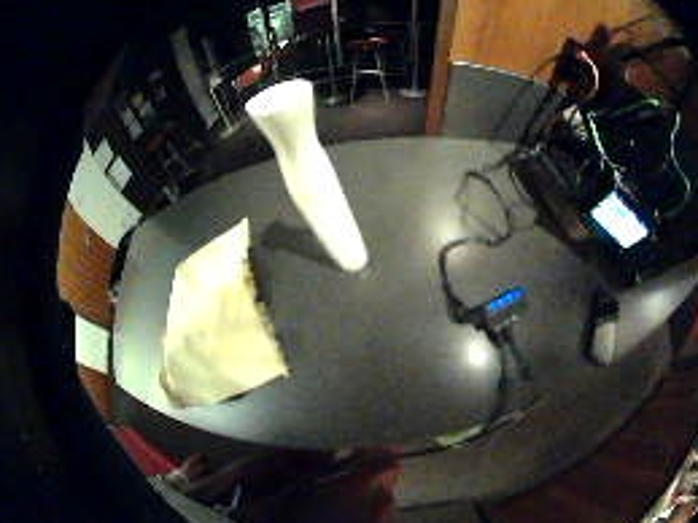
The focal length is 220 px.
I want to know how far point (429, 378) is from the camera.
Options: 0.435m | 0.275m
0.275m

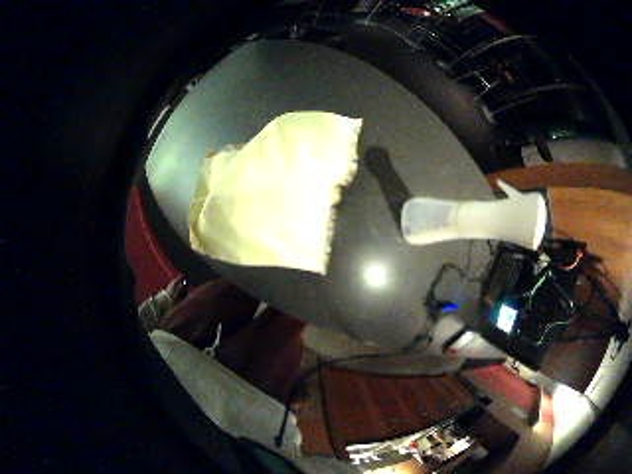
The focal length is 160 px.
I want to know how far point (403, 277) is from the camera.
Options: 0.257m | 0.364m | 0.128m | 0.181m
0.364m

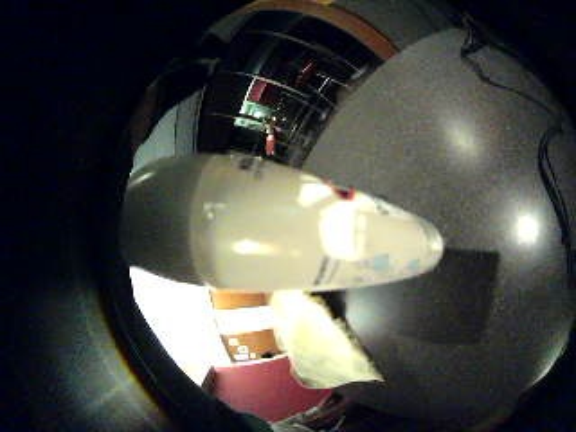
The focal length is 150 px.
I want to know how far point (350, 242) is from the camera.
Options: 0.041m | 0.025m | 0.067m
0.067m

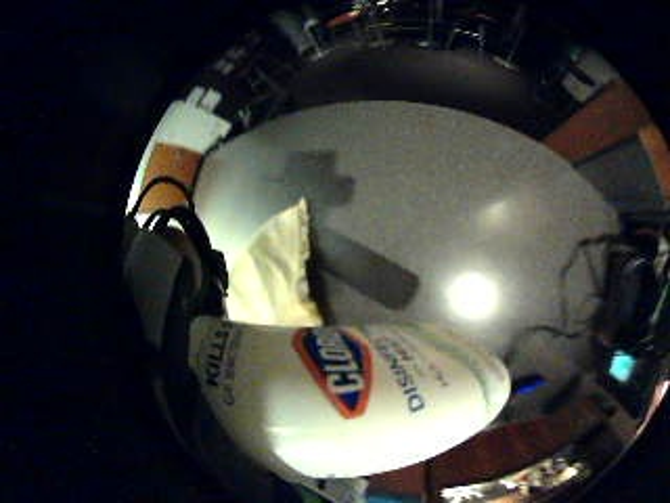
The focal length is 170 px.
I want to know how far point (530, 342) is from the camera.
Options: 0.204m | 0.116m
0.204m

